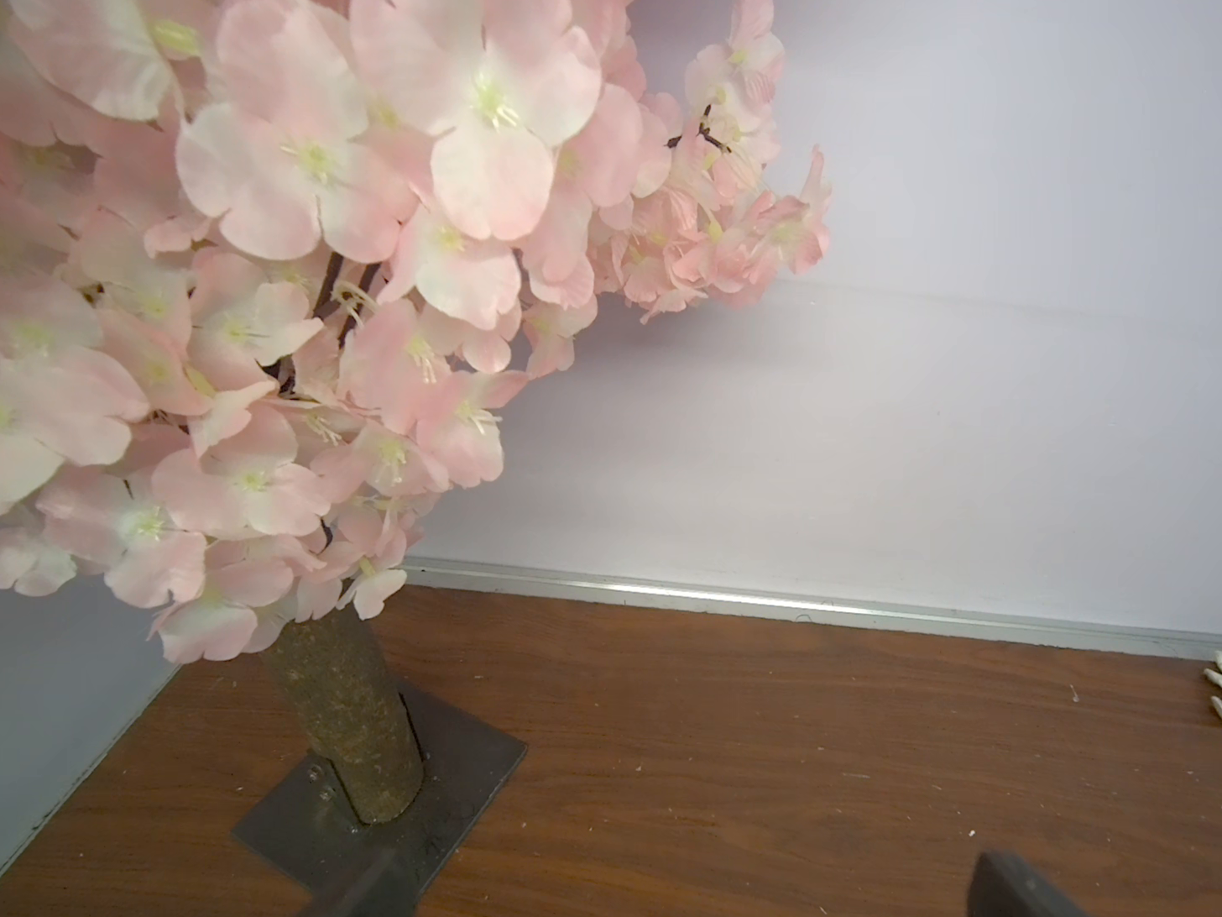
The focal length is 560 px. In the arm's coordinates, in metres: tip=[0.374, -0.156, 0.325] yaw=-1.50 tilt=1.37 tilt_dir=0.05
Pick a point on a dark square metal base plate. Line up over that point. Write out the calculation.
Dark square metal base plate: pixel (299, 826)
Going straight down, the gripper lands: below the image
Error right in the image ≈ -0.235 m
Error up in the image ≈ 0.137 m
Image right, in the arm's axes = (cos(yaw), sin(yaw)) = (cos(-1.50), sin(-1.50)) = (0.071, -0.997)
Image up, in the arm's axes = (-sin(yaw), cos(yaw)) = (0.997, 0.071)
Move = error right * image right + error up * image up = -0.235 * (0.071, -0.997) + 0.137 * (0.997, 0.071) = (0.120, 0.244) m
New position = tip + move = (0.374, -0.156) + (0.120, 0.244) = (0.494, 0.088) m
Distance to move = sqrt(0.120^2 + 0.244^2) = 0.272 m
Lined up before moving (within 0.02 m)? 0.272 >= 0.02, so no
